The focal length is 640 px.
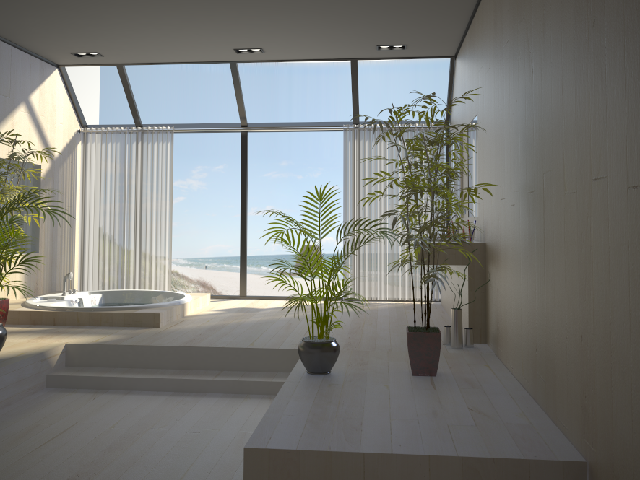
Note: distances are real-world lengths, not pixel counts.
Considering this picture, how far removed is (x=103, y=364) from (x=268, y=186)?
1332 cm

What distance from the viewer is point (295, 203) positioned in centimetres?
1803

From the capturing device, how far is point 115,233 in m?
7.86

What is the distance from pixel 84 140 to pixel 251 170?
10.1 m

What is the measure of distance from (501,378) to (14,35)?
5.44 m

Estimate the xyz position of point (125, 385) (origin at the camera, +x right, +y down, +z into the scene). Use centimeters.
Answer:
(-137, 102, 460)

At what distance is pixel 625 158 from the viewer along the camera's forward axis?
207cm

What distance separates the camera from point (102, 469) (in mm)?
3148

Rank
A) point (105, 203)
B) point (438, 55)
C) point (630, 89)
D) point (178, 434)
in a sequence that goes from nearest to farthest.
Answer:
point (630, 89) → point (178, 434) → point (438, 55) → point (105, 203)

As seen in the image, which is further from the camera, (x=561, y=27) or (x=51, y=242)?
(x=51, y=242)

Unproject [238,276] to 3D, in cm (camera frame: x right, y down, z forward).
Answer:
(-229, 100, 1794)

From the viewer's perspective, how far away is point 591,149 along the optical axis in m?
2.41

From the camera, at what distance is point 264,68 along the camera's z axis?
17900 millimetres

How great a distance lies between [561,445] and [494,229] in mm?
2078

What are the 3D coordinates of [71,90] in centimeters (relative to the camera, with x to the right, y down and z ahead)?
(-300, -180, 758)

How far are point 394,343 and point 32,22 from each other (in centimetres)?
432

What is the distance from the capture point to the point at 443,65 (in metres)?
17.3

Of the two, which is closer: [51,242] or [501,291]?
[501,291]

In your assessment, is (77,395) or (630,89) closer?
(630,89)

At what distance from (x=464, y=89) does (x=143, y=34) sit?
317cm

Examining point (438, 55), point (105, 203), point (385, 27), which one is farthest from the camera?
point (105, 203)

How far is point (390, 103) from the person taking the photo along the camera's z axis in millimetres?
17688

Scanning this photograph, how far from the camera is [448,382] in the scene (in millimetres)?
3786
